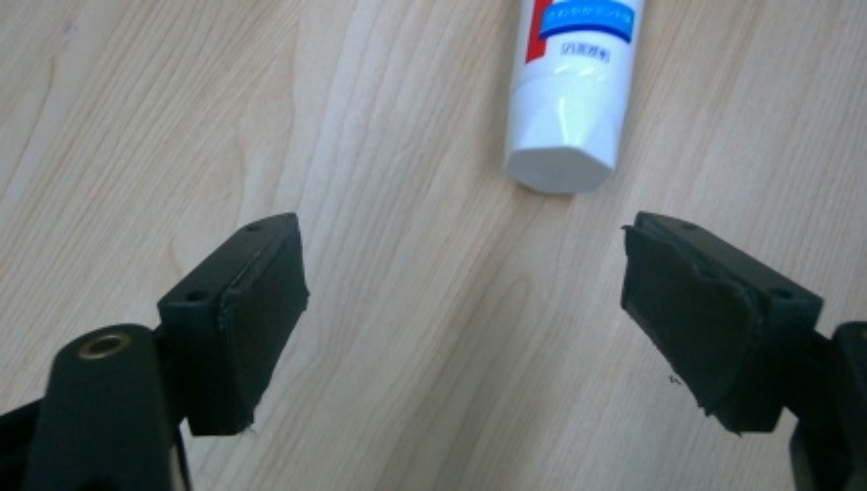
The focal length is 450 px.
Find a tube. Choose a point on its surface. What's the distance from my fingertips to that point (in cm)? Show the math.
Where the fingertips would meet: at (473, 253), depth: about 11.2 cm
Tube: at (573, 93), depth: about 13.7 cm
Ahead = object depth - fingertip depth = 13.7 - 11.2 = 2.5 cm
Right of the fingertips: about 3.3 cm
Down from the fingertips: about -4.9 cm
Straight-line distance = sqrt(ahead^2 + right^2 + down^2) = sqrt(2.5^2 + 3.3^2 + (-4.9)^2) = 6.4 cm
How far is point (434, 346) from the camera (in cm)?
16.3
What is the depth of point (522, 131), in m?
0.141
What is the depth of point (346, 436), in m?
0.159
